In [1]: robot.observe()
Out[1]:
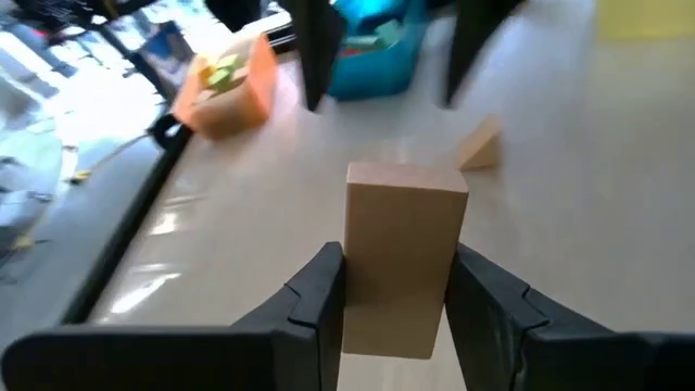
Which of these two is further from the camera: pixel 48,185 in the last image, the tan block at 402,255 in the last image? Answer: pixel 48,185 in the last image
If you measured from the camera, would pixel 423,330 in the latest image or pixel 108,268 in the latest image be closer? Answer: pixel 423,330 in the latest image
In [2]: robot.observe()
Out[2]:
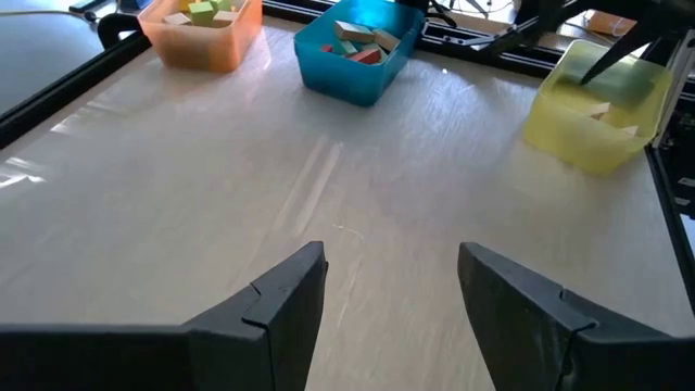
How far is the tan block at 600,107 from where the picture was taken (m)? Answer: 0.482
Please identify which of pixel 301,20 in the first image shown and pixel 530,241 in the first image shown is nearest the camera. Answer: pixel 301,20 in the first image shown
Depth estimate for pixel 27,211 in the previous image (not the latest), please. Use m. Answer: 2.671
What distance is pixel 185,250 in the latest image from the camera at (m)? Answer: 0.326
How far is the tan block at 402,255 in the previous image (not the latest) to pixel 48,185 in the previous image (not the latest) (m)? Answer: 3.776
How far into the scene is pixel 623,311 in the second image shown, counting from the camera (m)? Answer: 0.315
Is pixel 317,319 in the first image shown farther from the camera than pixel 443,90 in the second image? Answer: no
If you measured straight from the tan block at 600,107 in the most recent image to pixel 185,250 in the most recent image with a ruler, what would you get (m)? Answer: 0.551
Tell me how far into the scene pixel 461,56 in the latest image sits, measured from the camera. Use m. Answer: 0.569
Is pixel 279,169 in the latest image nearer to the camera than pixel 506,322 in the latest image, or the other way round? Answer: pixel 506,322 in the latest image
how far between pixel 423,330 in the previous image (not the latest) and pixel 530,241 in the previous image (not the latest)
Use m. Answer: 0.206
